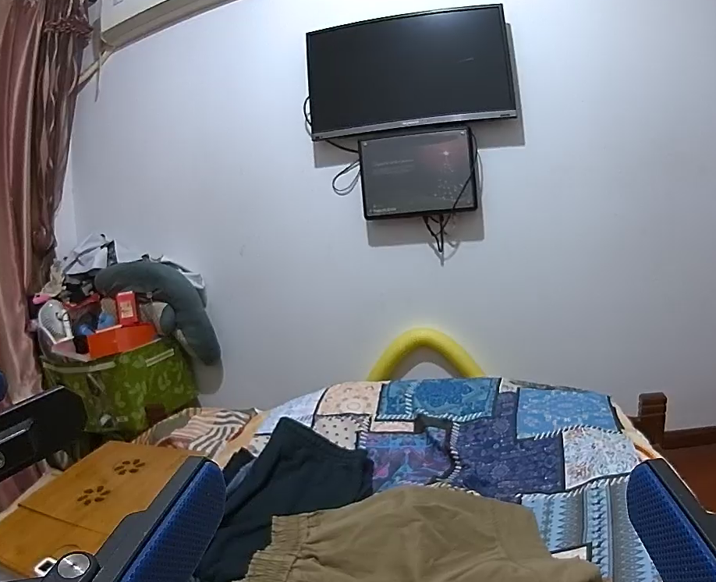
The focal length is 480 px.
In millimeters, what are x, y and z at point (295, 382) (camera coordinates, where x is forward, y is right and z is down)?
(1913, -258, 365)

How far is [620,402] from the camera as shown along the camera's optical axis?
5.150 feet

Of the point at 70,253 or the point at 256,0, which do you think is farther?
the point at 70,253

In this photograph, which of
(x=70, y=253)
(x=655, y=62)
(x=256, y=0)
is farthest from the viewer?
(x=70, y=253)

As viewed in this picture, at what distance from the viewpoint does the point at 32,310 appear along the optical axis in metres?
1.766

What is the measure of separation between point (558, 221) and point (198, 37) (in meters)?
1.692

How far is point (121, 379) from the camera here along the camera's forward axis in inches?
62.58

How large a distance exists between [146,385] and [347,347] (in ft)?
2.611

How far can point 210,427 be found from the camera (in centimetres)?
122.9

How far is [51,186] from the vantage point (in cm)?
195.7

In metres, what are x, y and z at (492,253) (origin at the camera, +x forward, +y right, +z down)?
(1.634, 0.466, -0.133)

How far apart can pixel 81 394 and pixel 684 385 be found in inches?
92.14

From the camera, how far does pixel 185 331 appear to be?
1.866 m

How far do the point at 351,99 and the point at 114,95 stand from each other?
126.6cm

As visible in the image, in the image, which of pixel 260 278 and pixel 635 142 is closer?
pixel 635 142

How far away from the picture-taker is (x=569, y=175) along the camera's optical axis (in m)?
1.517

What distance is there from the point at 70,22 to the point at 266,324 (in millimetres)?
1886

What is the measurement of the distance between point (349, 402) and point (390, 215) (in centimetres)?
81.6

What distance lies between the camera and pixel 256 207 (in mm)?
1859

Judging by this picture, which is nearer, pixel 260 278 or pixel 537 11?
pixel 537 11

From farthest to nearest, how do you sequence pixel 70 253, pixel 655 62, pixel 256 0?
pixel 70 253 > pixel 256 0 > pixel 655 62

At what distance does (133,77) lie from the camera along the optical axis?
1962 millimetres

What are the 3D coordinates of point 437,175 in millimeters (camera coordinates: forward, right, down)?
(1577, 259, -393)
